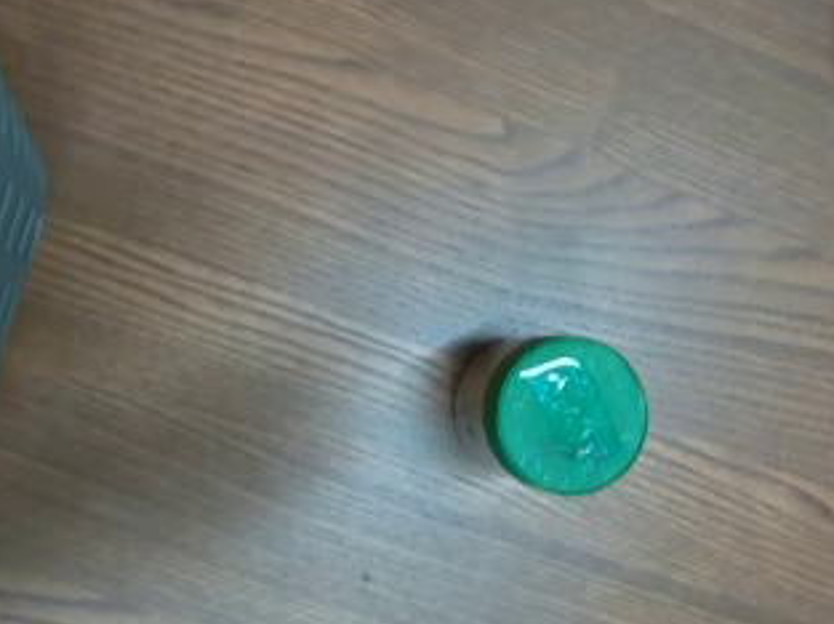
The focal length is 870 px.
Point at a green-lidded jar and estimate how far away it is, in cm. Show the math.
Pixel: (550, 390)
Opposite edges: (552, 337), (552, 492)
Size in pixels = 492 - 337 = 155 px
Physical size ≈ 6.3 cm
Distance = focal length · physical size / size in pixels = 870 · 6.3 / 155 = 35.4 cm
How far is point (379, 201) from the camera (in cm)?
43.0
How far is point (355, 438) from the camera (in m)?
0.424
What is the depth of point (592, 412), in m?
0.355
